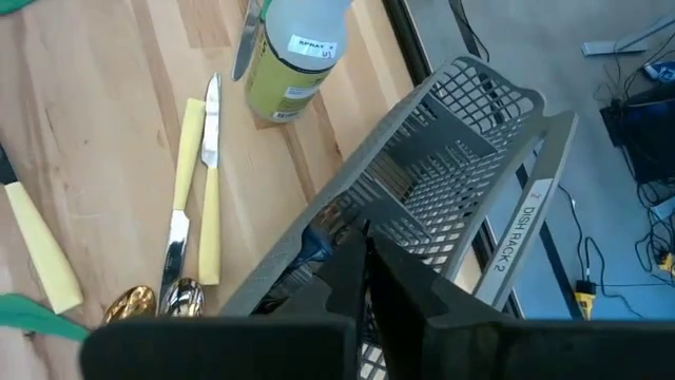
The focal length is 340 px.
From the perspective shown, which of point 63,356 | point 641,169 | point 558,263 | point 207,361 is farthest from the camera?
point 641,169

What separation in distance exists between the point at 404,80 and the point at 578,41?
2.13 metres

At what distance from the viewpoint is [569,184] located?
66.05 inches

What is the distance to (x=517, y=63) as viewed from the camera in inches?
67.87

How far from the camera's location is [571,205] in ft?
5.40

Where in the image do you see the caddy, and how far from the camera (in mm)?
(454, 179), 338 mm

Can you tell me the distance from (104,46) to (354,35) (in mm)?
283

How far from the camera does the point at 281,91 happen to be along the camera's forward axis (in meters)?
0.31

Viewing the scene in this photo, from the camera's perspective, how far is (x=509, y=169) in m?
0.28

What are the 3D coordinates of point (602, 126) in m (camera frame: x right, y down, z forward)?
(1.485, -0.339, 1.895)

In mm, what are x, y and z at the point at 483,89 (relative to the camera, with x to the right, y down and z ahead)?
(142, -94, 329)

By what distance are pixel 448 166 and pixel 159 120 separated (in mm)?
293

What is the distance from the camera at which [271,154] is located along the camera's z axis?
367mm

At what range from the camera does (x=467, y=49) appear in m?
1.60

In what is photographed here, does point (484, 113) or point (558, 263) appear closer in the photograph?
point (484, 113)

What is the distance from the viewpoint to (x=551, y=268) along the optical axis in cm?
150.4

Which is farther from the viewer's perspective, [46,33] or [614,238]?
[614,238]

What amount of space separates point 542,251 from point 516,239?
1551 millimetres
